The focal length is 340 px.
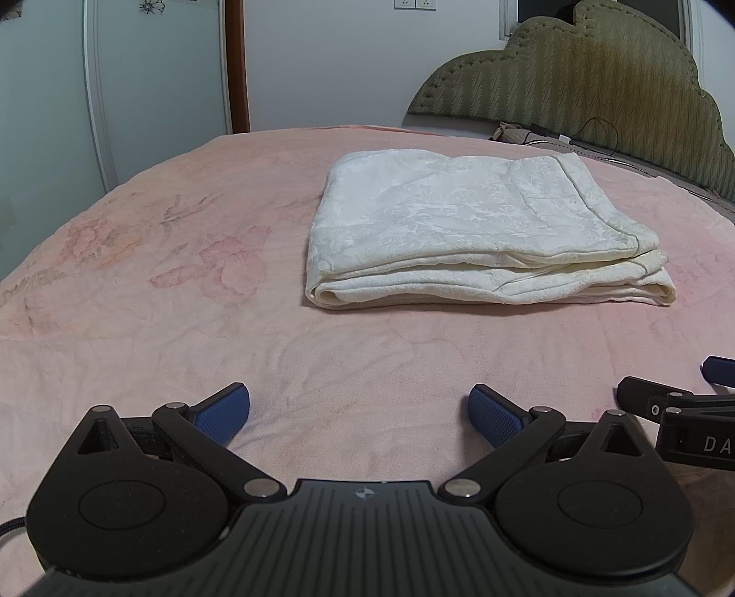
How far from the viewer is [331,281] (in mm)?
181

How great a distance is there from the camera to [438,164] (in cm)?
31.0

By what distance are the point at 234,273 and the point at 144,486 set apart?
0.18m

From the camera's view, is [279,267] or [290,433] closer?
[290,433]

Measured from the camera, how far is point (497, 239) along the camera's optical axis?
0.18m

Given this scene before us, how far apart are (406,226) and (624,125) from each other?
1734 mm

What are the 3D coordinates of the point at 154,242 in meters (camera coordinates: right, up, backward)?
(-0.177, 0.059, -0.248)

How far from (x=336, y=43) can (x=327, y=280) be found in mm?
1450

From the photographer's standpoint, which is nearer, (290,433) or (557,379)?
(290,433)

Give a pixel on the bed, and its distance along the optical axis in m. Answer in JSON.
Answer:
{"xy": [138, 322], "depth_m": 0.172}

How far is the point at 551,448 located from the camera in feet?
0.27

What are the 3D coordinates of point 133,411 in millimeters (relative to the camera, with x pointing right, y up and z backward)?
(-105, -45, -127)

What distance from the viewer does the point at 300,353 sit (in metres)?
0.16

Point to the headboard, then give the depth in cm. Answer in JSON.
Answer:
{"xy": [597, 83], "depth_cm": 103.7}

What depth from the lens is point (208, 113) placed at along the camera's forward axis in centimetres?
97.8

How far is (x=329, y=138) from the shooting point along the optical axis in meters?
0.60

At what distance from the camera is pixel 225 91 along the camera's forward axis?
1028 mm

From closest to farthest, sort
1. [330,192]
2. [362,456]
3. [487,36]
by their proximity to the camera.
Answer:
[362,456], [330,192], [487,36]

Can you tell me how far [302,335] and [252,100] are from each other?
4.791 ft

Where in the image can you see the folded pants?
[460, 230]
